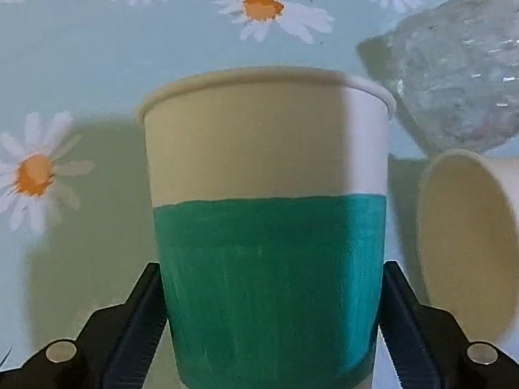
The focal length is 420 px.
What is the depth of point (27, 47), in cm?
21.2
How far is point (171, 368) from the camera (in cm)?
16.3
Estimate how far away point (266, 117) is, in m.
0.085
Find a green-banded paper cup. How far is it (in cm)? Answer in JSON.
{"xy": [266, 163], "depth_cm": 8.5}
